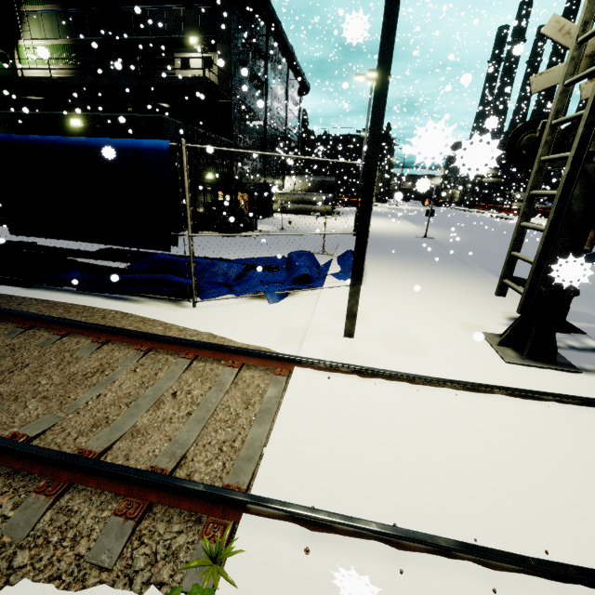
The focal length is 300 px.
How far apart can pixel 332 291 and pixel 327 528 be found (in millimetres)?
5598

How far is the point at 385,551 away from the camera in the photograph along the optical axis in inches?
83.9

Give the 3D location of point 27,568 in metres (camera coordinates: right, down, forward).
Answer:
(-1.85, 1.85, 2.03)

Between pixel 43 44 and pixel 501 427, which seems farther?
pixel 43 44

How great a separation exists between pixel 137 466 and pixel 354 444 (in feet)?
6.84

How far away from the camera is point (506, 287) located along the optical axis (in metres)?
5.13

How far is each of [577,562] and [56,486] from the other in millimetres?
4003

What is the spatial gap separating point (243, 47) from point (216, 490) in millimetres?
26777

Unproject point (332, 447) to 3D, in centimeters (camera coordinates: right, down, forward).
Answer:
(35, 149, 296)

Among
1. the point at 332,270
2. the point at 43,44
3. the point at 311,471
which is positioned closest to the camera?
the point at 311,471

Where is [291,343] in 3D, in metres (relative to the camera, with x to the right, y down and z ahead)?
(-0.10, 0.80, 5.16)

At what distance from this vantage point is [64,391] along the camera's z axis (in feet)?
11.8

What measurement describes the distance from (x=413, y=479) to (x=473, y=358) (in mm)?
2814

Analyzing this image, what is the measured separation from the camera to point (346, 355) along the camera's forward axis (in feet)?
15.1

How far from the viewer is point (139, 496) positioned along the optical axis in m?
2.42

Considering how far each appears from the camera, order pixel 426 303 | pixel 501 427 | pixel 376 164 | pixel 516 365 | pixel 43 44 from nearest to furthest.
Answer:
pixel 501 427
pixel 376 164
pixel 516 365
pixel 426 303
pixel 43 44

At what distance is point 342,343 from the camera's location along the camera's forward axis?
496 cm

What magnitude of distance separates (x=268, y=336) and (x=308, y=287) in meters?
2.91

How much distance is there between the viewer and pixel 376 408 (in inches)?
138

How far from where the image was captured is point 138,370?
13.4 feet

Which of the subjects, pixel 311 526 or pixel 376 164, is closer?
pixel 311 526

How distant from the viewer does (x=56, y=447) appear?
2.87 meters

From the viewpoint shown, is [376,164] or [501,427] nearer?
[501,427]
